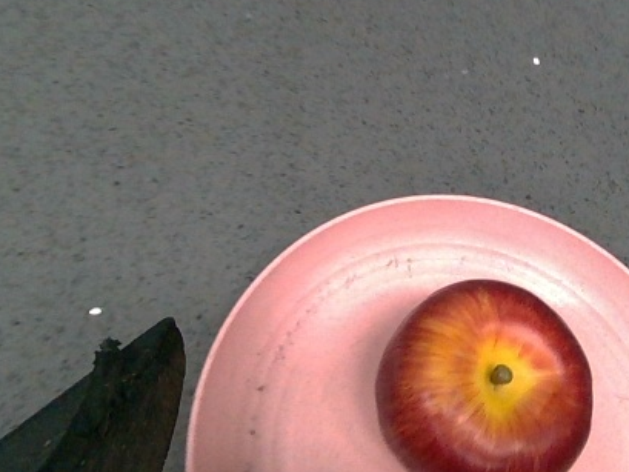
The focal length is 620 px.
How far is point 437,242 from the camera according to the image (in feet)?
0.963

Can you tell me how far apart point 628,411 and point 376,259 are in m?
0.136

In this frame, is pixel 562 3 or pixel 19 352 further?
pixel 562 3

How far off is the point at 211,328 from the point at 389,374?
0.327ft

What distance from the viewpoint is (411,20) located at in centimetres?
39.6

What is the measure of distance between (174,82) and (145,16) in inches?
2.24

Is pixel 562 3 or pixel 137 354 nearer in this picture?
pixel 137 354

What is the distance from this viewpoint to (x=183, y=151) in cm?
33.3

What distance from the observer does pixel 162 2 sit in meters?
0.388

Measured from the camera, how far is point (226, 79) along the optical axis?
0.360m

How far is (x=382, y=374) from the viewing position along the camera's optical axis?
22.3cm

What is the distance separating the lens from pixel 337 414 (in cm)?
26.2

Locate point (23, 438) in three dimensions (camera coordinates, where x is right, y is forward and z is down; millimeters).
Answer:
(-34, 75, 24)

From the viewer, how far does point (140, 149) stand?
332 millimetres

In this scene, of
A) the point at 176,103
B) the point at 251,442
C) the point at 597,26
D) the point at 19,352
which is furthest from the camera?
the point at 597,26

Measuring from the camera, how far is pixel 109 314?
0.939 ft

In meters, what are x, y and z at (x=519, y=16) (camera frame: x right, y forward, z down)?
(0.140, 0.408, -0.151)

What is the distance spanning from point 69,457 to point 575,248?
26.4 cm

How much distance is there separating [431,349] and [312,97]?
0.194 metres

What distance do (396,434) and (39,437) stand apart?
15.8 centimetres

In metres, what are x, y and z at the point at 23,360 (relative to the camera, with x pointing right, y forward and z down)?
(-0.123, 0.274, 0.053)

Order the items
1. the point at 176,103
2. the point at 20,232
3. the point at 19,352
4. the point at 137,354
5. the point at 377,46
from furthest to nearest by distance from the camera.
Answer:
1. the point at 377,46
2. the point at 176,103
3. the point at 20,232
4. the point at 19,352
5. the point at 137,354
